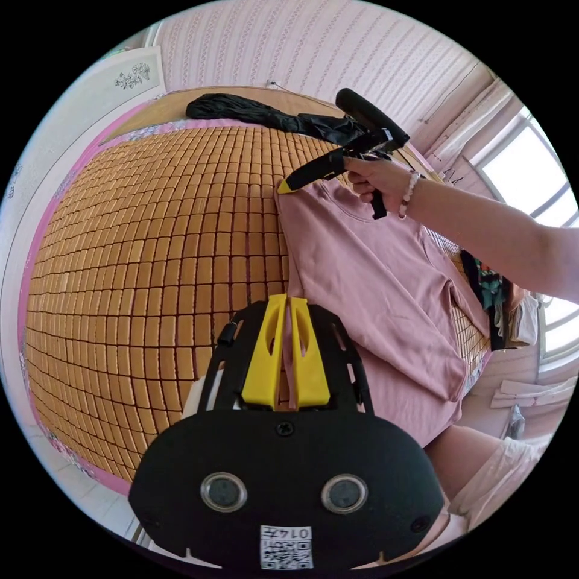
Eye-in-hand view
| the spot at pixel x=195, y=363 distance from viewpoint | 18 centimetres. |
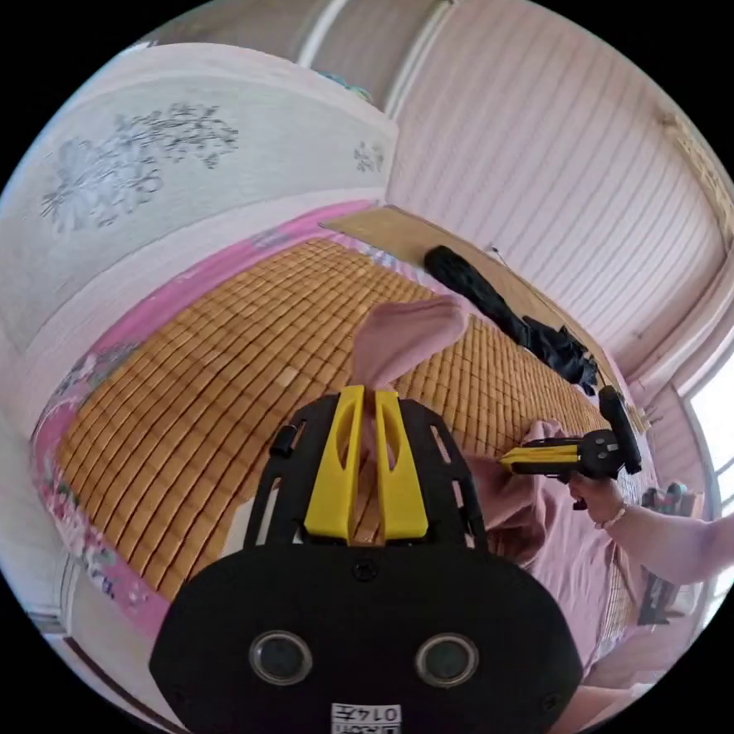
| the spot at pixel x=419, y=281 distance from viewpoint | 51 centimetres. |
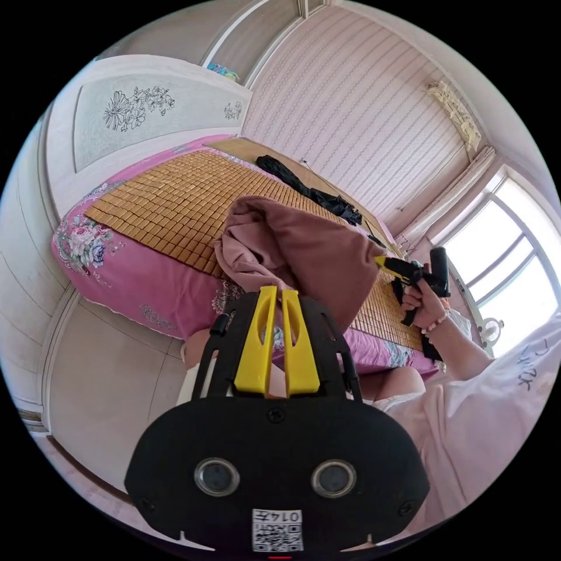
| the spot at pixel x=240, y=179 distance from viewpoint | 73 centimetres. |
